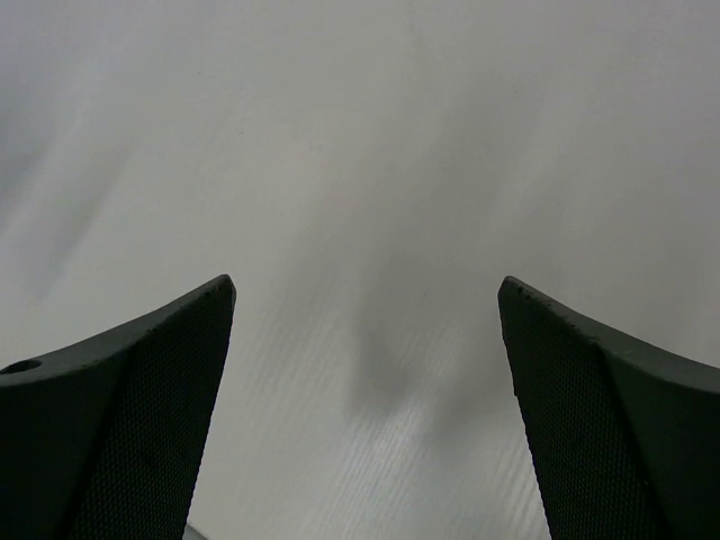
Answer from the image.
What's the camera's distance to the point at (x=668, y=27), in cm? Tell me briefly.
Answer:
29.2 centimeters, roughly.
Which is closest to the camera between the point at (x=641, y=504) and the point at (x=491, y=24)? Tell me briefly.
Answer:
Closer: the point at (x=641, y=504)
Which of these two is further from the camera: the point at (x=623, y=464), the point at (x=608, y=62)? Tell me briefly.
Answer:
Looks like the point at (x=608, y=62).
